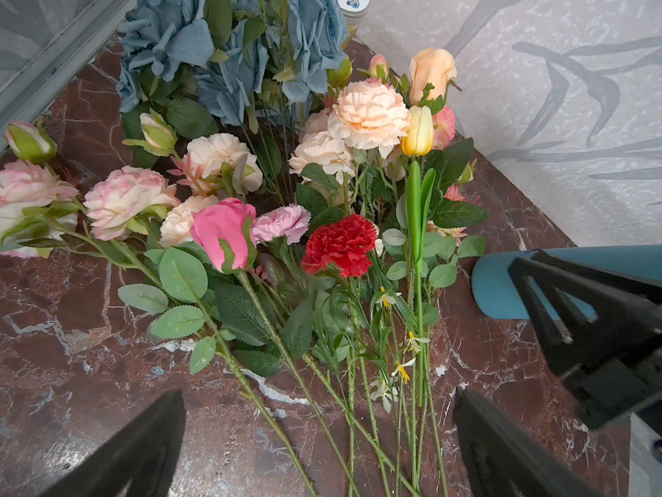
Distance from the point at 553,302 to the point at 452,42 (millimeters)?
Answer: 377 mm
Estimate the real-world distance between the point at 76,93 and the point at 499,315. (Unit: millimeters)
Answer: 597 mm
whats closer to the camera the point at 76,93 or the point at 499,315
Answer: the point at 76,93
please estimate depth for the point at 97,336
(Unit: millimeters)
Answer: 244 mm
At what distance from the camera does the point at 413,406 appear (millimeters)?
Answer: 357 mm
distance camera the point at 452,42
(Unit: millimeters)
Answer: 417 mm
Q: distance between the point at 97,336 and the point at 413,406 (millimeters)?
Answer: 354 mm
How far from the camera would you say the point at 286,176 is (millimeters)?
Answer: 352 mm
